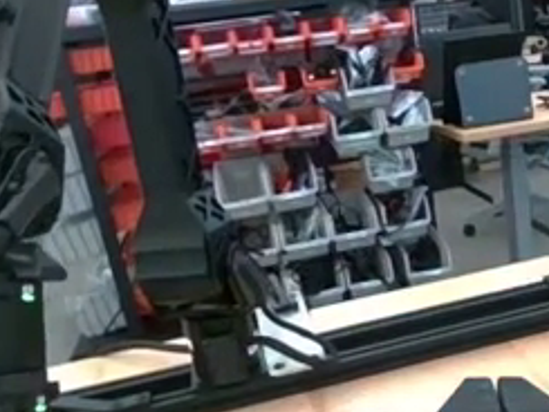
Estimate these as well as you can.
distance from camera to point (456, 81) (m)? About 2.17 metres.
Let me know the depth of point (444, 146). [m] About 2.39 metres.
Give me the direct distance from point (426, 211) to point (240, 285). [m] About 1.78 metres.
